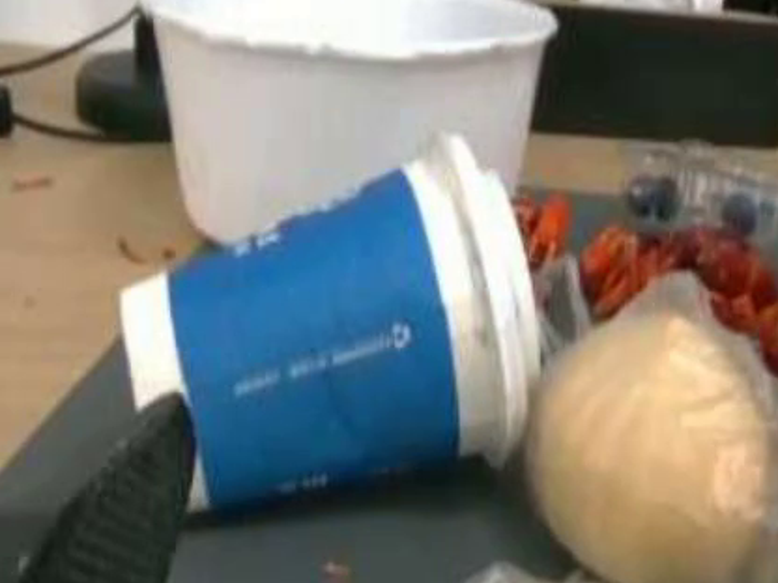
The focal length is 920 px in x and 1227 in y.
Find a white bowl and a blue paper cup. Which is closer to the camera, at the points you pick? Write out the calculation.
White bowl: at (313, 81), depth ≈ 41.4 cm
Blue paper cup: at (356, 342), depth ≈ 28.1 cm
Depths: 28.1 < 41.4
Answer: blue paper cup
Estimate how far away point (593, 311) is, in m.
0.447
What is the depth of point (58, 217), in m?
0.510
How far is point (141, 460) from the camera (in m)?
0.100
